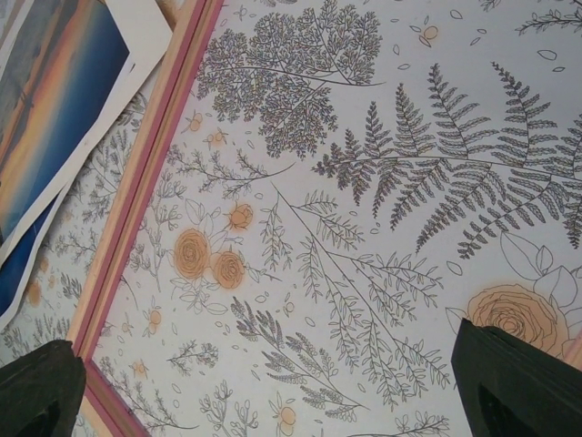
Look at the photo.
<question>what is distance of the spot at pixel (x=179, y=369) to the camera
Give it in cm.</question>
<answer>29.6 cm</answer>
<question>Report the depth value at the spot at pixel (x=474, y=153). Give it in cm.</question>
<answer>20.6 cm</answer>
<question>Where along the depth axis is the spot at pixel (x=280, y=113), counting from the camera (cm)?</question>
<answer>27.1 cm</answer>
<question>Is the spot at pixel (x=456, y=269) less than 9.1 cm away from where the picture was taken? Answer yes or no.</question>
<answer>no</answer>
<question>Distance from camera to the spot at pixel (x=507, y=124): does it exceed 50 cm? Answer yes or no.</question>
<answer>no</answer>
